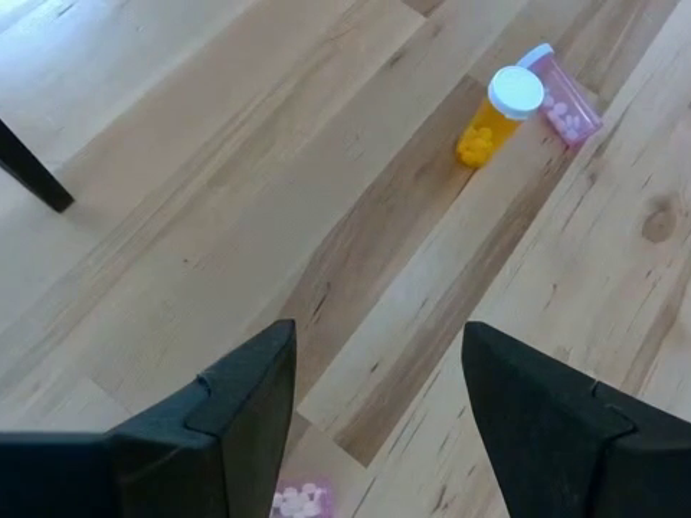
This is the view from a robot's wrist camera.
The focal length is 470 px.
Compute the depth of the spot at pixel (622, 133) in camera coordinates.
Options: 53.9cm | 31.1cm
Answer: 31.1cm
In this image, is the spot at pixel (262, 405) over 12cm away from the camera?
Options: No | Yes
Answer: No
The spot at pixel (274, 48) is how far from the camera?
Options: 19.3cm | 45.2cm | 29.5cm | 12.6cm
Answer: 29.5cm
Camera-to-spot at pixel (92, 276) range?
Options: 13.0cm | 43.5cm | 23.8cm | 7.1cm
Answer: 23.8cm
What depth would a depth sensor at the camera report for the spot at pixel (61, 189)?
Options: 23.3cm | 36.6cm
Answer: 23.3cm
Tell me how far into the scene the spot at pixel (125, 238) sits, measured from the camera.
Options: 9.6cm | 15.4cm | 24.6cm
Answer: 24.6cm
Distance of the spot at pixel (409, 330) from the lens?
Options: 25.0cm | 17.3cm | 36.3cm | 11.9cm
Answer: 25.0cm
